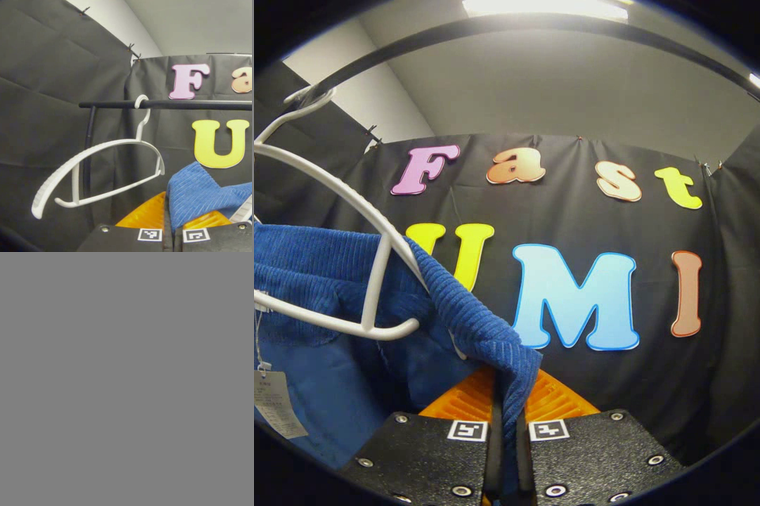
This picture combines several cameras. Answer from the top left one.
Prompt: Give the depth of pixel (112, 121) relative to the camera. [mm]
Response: 1059mm

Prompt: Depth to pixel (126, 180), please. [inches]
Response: 36in

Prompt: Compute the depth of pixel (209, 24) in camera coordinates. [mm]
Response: 1481mm

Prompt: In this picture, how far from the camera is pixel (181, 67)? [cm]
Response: 101cm

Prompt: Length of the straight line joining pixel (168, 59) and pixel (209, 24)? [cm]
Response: 138cm

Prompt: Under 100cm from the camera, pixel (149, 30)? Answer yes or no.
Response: No

